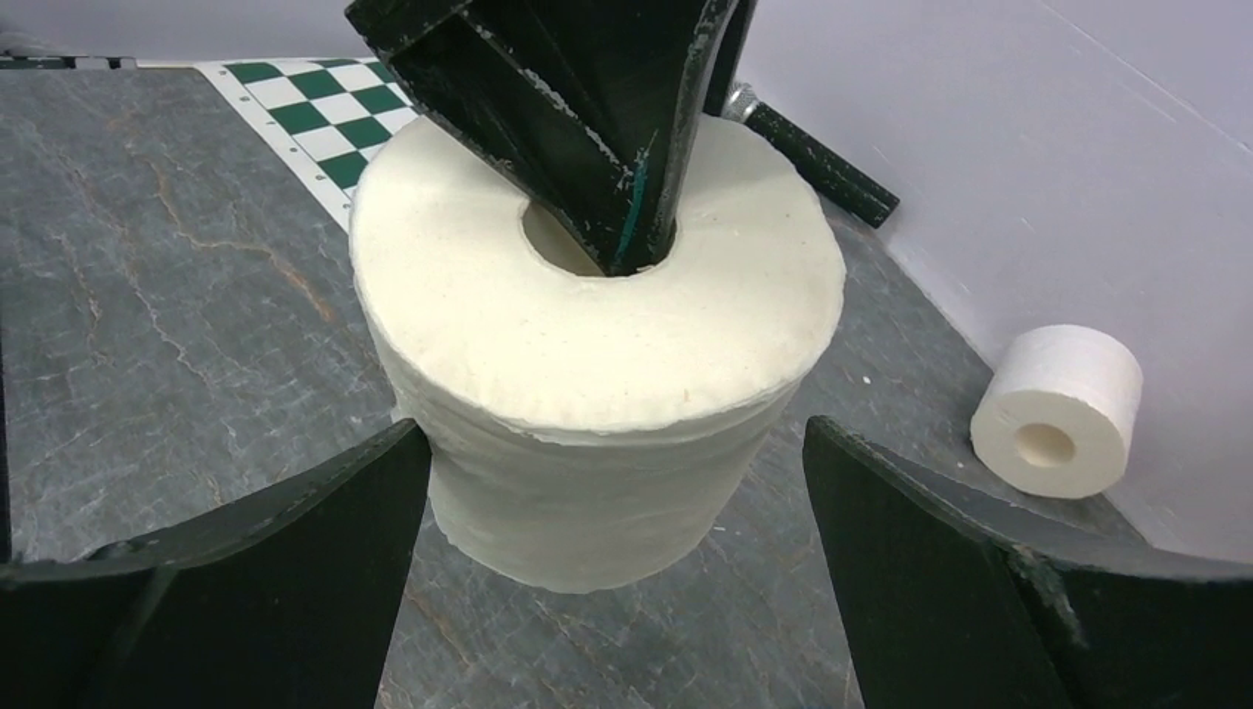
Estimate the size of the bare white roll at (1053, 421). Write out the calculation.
Actual size: about 13.7 cm
Opposite edges: (1038, 493), (1073, 326)
Size in pixels = sqrt((1073 - 1038)^2 + (493 - 326)^2) = 171 px
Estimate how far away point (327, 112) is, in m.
0.544
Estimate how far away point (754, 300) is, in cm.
13.6
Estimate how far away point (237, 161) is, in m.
0.484
